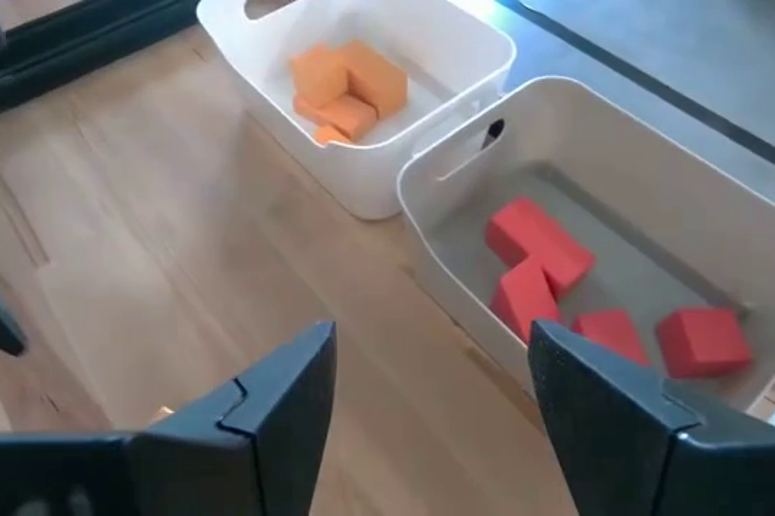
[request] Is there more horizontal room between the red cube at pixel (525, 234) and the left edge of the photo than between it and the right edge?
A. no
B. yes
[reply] B. yes
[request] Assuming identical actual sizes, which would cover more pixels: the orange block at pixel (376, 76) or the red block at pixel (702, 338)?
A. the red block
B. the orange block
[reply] A. the red block
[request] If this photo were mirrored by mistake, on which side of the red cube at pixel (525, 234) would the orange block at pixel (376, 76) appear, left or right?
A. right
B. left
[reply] A. right
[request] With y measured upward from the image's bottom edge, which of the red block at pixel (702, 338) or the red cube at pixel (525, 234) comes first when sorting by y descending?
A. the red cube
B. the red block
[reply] A. the red cube
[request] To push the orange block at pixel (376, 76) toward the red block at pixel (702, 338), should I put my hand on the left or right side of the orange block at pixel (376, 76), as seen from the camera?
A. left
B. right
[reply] A. left
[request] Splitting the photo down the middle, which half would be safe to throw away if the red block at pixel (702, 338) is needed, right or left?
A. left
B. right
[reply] A. left
